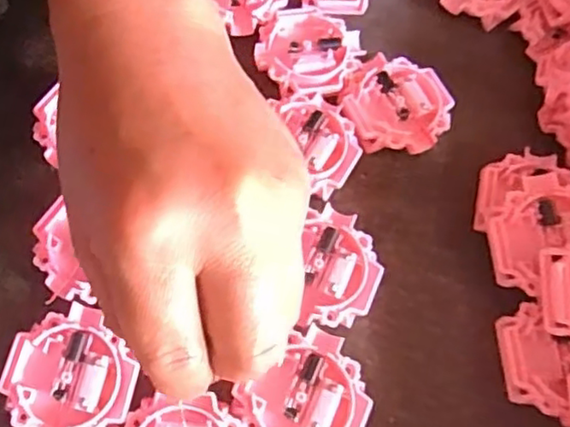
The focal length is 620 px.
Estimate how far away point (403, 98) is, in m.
0.309
